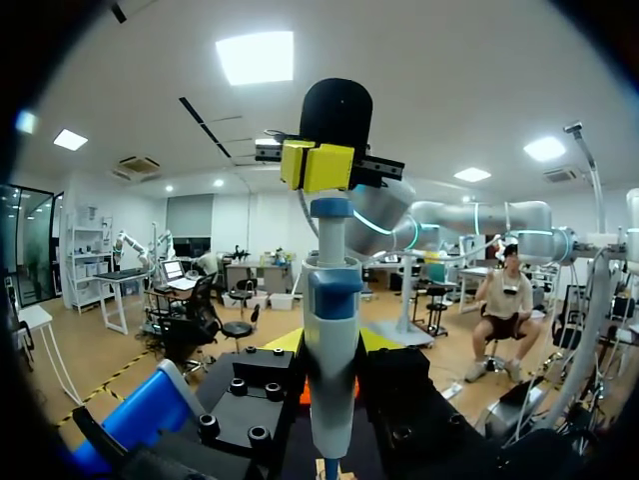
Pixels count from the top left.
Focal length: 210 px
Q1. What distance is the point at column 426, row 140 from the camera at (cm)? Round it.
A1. 247 centimeters.

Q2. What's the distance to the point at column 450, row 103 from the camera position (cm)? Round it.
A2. 152 centimeters.

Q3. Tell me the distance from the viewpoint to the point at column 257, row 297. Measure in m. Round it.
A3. 3.53 meters.

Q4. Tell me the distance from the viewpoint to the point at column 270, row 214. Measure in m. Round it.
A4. 5.07 meters.

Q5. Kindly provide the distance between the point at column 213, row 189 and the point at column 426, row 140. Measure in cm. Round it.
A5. 480 centimeters.

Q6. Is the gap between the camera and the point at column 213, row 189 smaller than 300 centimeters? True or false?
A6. False.

